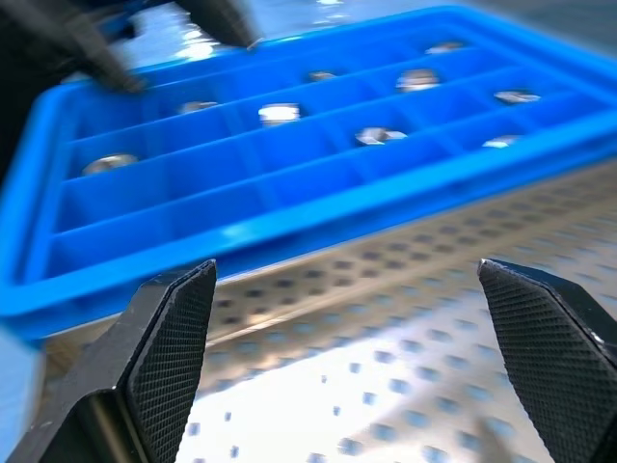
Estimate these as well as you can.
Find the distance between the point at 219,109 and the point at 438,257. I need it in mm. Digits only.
174
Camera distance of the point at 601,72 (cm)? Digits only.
23.1
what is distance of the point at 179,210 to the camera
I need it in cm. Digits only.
19.3
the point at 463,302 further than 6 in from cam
Yes.
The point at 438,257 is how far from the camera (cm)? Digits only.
19.5
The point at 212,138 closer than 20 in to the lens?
Yes.
